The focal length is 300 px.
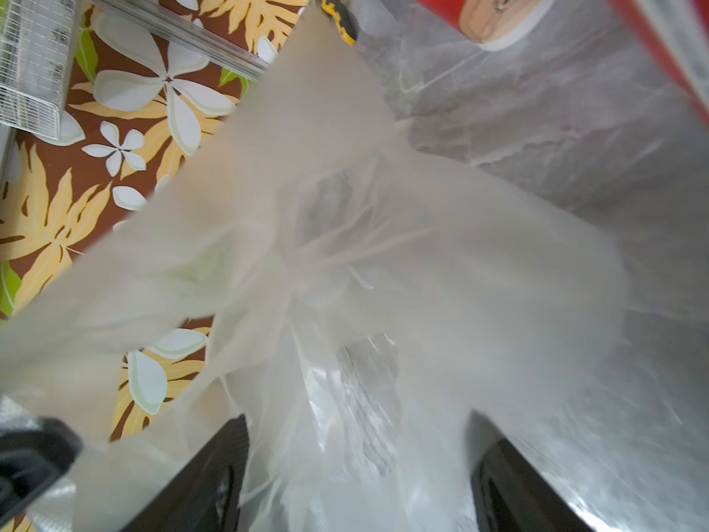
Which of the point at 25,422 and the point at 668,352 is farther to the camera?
the point at 668,352

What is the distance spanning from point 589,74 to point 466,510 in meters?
0.228

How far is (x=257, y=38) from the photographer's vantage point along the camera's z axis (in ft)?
2.122

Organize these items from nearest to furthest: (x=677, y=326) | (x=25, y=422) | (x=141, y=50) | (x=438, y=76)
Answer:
(x=25, y=422) → (x=677, y=326) → (x=438, y=76) → (x=141, y=50)

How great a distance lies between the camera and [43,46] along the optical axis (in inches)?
15.60

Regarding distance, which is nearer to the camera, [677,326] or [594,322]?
[677,326]

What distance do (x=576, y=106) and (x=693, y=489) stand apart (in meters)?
0.157

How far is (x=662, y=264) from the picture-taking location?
121 millimetres

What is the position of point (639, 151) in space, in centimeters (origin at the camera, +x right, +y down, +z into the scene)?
(12.3, -4.6, 13.1)

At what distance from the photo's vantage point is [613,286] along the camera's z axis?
5.24 inches

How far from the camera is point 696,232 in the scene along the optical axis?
0.377 feet

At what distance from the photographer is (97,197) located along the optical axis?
547mm

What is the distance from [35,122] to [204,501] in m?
0.645

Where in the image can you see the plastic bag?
(386, 257)

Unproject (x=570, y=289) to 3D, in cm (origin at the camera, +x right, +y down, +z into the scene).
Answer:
(10.3, 1.1, 14.5)

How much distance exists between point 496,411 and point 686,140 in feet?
0.458

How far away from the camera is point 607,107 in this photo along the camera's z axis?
5.62 inches

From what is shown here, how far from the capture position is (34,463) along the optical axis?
8.8 cm
